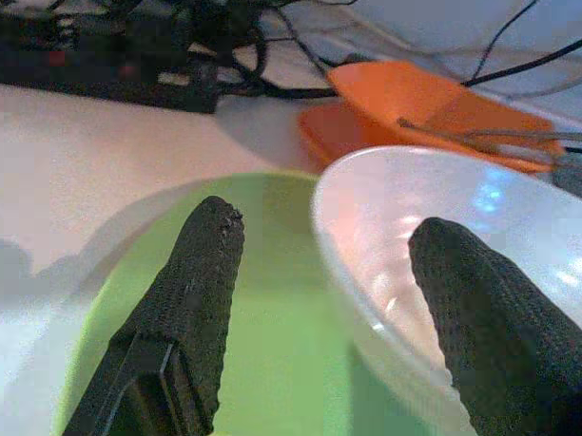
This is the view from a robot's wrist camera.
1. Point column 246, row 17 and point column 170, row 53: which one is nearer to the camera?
point column 170, row 53
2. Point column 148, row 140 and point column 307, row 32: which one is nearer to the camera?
point column 148, row 140
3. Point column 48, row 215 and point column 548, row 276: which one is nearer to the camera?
point column 548, row 276
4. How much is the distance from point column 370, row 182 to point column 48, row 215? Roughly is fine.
about 17 cm
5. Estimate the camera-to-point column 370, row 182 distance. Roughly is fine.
about 17 cm
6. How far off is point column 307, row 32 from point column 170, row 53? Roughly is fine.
about 25 cm
